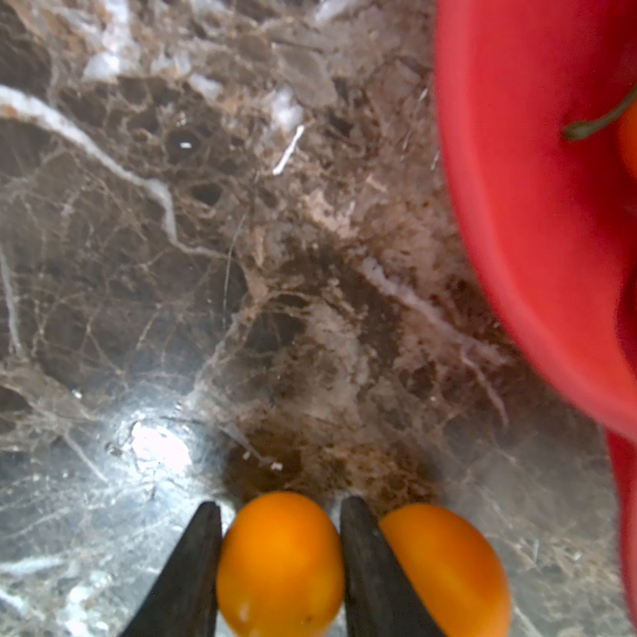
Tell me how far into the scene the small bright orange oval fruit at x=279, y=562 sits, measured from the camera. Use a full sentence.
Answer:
From the viewpoint of this photo, the small bright orange oval fruit at x=279, y=562 is 0.078 meters away.
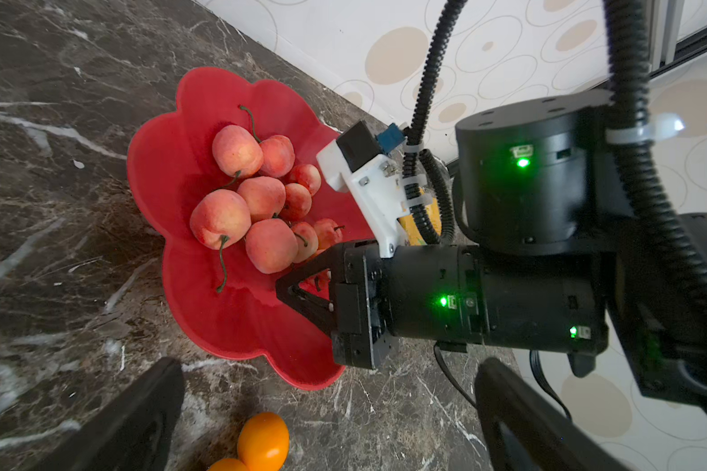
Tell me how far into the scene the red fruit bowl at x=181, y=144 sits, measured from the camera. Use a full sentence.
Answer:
From the viewpoint of this photo, the red fruit bowl at x=181, y=144 is 0.219 meters away.
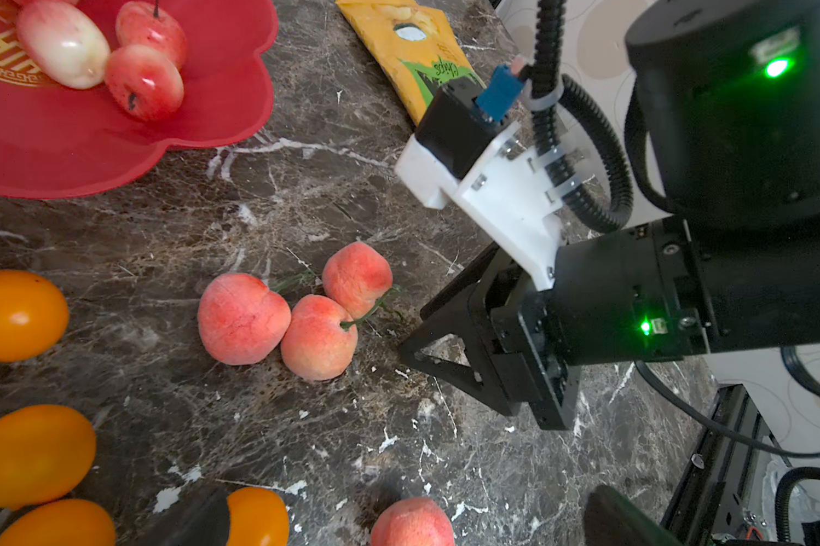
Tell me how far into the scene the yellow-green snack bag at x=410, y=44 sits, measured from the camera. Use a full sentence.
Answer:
From the viewpoint of this photo, the yellow-green snack bag at x=410, y=44 is 0.371 meters away.
